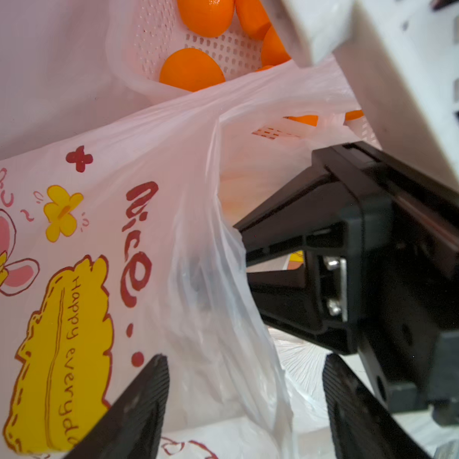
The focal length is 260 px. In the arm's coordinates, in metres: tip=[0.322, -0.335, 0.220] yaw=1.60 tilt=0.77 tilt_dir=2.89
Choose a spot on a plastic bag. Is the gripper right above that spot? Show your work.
Plastic bag: pixel (89, 222)
Going straight down, the gripper lands at: (199, 323)
Error right in the picture ≈ -0.087 m
Error up in the picture ≈ 0.073 m
Picture right, in the arm's axes = (cos(yaw), sin(yaw)) = (cos(1.60), sin(1.60)) = (-0.029, 1.000)
Picture up, in the arm's axes = (-sin(yaw), cos(yaw)) = (-1.000, -0.029)
Move = error right × picture right + error up × picture up = -0.087 × (-0.029, 1.000) + 0.073 × (-1.000, -0.029) = (-0.070, -0.089) m
New position = tip + move = (0.322, -0.335) + (-0.070, -0.089) = (0.252, -0.424) m
Length of the move = √((-0.070)² + (-0.089)²) = 0.113 m
Lined up (within 0.02 m)? 0.113 ≥ 0.02, so no
